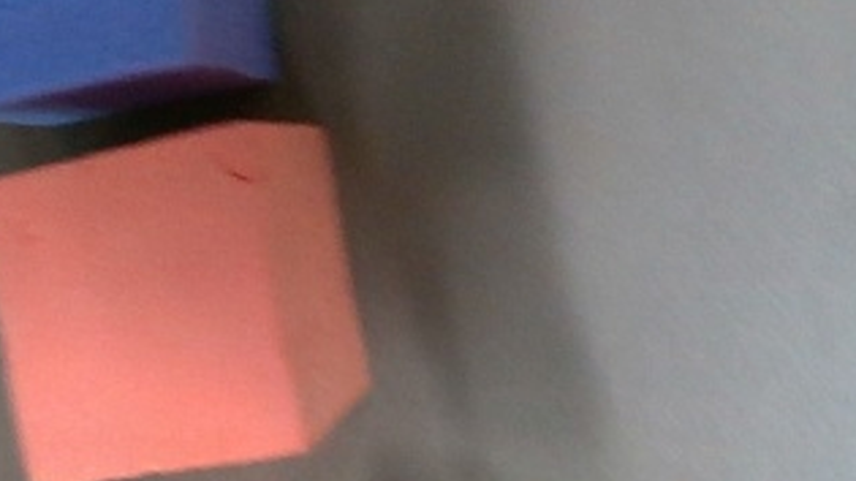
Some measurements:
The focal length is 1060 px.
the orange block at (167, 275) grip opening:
7 centimetres
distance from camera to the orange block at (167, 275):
20 centimetres
